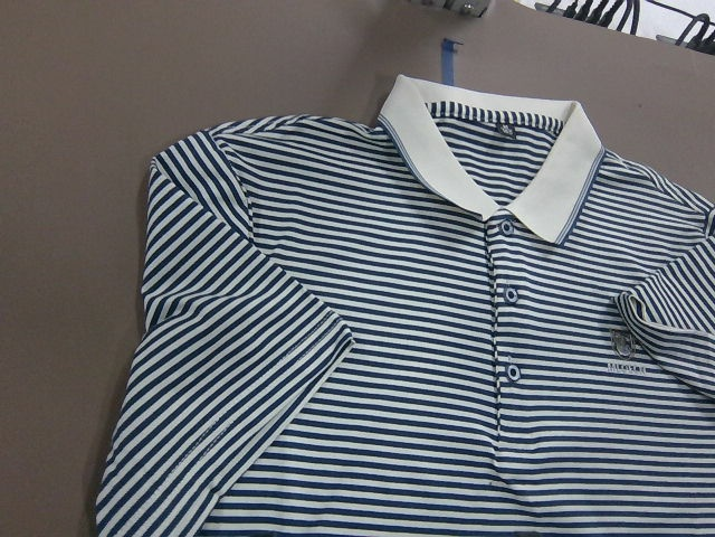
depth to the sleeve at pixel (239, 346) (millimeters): 292
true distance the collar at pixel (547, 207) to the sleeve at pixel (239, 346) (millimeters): 255
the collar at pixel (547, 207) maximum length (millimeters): 180
